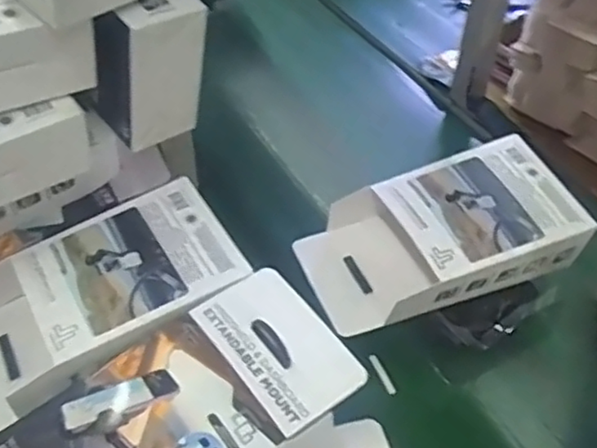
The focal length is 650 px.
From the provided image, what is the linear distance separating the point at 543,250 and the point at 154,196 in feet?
1.22

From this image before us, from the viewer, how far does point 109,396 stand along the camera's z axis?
479mm

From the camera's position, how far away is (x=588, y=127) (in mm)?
864

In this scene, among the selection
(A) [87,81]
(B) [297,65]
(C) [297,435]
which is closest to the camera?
(C) [297,435]

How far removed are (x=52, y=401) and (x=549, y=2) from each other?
2.450ft

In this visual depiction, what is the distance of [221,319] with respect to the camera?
524mm

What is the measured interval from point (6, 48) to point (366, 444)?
407mm

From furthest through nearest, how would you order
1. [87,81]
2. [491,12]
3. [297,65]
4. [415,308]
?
[297,65] → [491,12] → [415,308] → [87,81]

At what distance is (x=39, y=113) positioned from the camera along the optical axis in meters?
0.51

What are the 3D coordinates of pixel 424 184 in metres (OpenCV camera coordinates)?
(0.126, -0.040, 0.665)

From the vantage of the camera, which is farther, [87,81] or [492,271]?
[492,271]

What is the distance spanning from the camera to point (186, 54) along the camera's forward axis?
543 mm

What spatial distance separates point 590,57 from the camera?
2.710 feet

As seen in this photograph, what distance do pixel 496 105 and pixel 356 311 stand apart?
18.86 inches

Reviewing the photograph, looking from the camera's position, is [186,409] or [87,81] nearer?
[186,409]

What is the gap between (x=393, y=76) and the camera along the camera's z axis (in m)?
1.20

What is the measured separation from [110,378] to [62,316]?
71mm

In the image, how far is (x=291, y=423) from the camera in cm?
47.2

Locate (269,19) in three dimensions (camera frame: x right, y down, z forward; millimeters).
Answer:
(-54, -371, 1177)

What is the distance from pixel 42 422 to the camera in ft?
1.53

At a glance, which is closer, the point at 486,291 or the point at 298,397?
the point at 298,397

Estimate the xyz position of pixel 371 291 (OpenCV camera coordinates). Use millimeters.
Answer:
(72, 67, 657)

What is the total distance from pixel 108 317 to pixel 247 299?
0.11 metres
